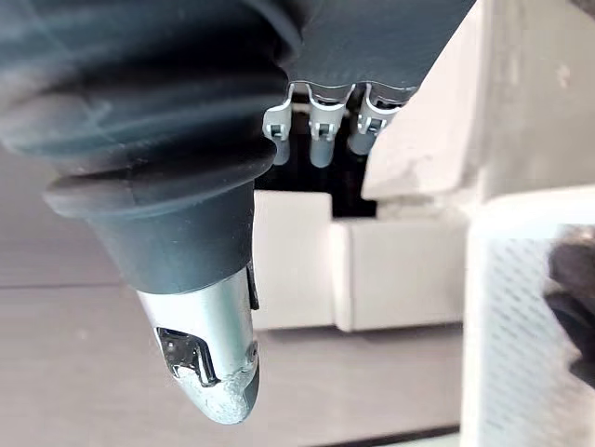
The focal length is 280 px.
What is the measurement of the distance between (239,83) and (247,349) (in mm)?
66

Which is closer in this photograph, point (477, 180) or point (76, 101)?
point (76, 101)

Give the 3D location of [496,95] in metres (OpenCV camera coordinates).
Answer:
(0.329, -0.219, 0.451)

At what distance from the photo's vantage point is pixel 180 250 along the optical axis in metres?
0.056

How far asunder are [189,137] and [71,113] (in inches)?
0.60

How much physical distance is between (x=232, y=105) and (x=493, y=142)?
0.542 metres

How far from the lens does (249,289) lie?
7.5 cm

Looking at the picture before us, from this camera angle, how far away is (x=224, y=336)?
2.78 inches

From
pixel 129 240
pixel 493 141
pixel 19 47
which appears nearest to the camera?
pixel 19 47

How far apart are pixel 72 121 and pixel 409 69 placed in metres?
0.079

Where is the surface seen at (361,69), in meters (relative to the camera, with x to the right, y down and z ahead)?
(0.019, -0.045, 0.077)

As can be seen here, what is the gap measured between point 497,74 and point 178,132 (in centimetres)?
58.4

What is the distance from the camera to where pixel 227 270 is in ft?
0.206

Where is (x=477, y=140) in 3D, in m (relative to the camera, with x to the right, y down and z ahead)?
(0.298, -0.148, 0.452)

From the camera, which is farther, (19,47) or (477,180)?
(477,180)

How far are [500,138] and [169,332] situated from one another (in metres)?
0.564

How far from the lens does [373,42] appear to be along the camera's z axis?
66mm

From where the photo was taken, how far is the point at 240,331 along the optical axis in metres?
0.073

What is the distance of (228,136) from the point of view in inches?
1.94

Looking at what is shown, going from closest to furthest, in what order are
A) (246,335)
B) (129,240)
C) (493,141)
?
(129,240) < (246,335) < (493,141)

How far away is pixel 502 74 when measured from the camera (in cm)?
45.2

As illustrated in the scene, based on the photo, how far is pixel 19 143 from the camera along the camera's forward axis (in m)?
0.041

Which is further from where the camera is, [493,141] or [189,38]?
[493,141]
